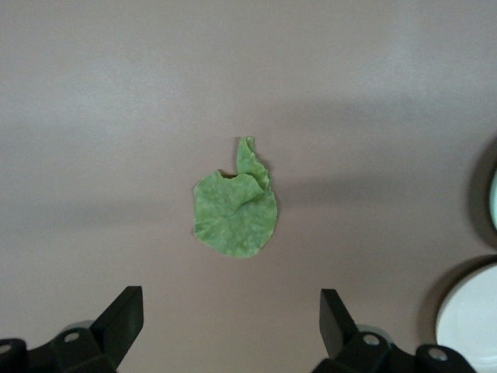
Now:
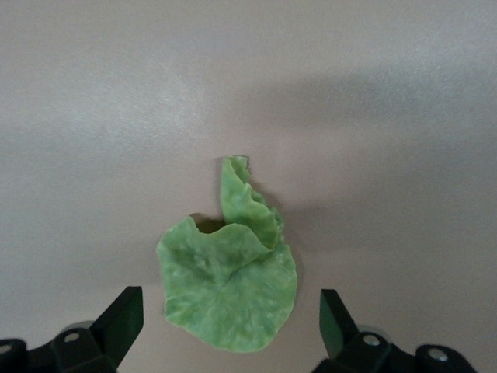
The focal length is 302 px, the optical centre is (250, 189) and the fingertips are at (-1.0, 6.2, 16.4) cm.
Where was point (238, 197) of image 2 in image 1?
[246, 160]
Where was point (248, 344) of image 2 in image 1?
[244, 253]
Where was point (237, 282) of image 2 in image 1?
[240, 213]
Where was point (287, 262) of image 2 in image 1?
[272, 202]
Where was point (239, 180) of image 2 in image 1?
[249, 150]
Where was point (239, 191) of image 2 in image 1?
[248, 157]
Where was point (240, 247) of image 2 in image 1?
[246, 188]
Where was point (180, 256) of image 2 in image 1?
[208, 195]
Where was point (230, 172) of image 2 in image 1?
[244, 145]
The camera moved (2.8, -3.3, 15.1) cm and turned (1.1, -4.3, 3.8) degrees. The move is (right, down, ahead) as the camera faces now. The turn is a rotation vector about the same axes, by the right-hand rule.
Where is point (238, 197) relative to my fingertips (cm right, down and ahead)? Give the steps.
Same point in image 1: (246, 160)
Lens distortion: small
Without the rotation = (246, 160) rotated by (-1.1, 4.3, -3.8) degrees = (267, 165)
Shift in y = 165 - 197 = -32 px
Pixels from centre = 165 - 189 = -24 px
Depth = (focal length * move down - pixels from centre * move ahead) / shift = (302 * (-3.3) - (-24) * 15.1) / (-32) = (-996.6 - (-362.4)) / (-32) = -634.2 / (-32) = 19.8 cm
Right of the camera = (x - centre x) * depth / focal length = (238 - 250) * 19.8 / 302 = -0.8 cm
Down from the camera = (y - centre y) * depth / focal length = (197 - 189) * 19.8 / 302 = 0.5 cm
Offset = (right, down, depth) - fingertips = (-0.8, 0.5, 19.8) - (-1.0, 6.2, 16.4) = (0.2, -5.7, 3.4) cm
Is that point where the fingertips would close? no
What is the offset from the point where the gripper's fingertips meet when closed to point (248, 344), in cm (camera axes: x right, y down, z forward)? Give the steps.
Same point in image 1: (244, 253)
Lens distortion: small
Without the rotation = (244, 253) rotated by (-1.1, 4.3, -3.8) degrees = (271, 259)
Shift in y = 259 - 344 = -85 px
Pixels from centre = 259 - 189 = 70 px
Depth = (focal length * move down - pixels from centre * move ahead) / shift = (302 * (-3.3) - 70 * 15.1) / (-85) = (-996.6 - 1057) / (-85) = -2053.6 / (-85) = 24.2 cm
Right of the camera = (x - centre x) * depth / focal length = (248 - 250) * 24.2 / 302 = -0.2 cm
Down from the camera = (y - centre y) * depth / focal length = (344 - 189) * 24.2 / 302 = 12.4 cm
Offset = (right, down, depth) - fingertips = (-0.2, 12.4, 24.2) - (-1.0, 6.2, 16.4) = (0.8, 6.2, 7.8) cm
Is that point where the fingertips would close? no
